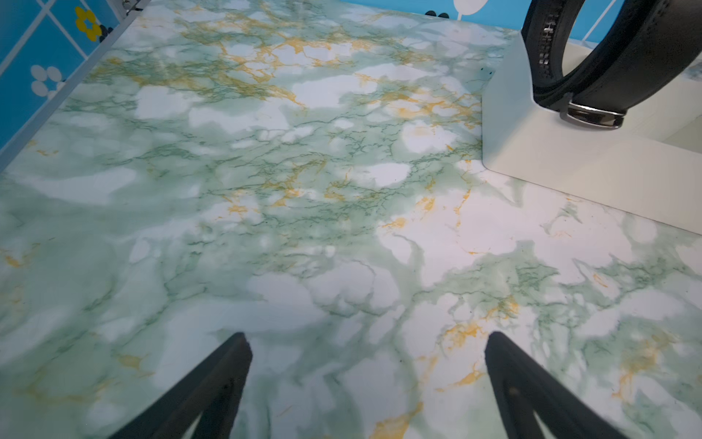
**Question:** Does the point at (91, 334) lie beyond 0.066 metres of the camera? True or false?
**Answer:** true

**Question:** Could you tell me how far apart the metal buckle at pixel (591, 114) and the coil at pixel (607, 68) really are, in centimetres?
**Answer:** roughly 3.0 centimetres

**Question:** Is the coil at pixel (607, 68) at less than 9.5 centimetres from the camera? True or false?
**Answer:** false

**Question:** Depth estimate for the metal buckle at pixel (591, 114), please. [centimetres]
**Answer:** roughly 17.2 centimetres

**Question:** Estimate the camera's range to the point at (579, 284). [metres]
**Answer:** roughly 0.193 metres

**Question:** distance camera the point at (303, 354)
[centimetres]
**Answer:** roughly 14.4 centimetres

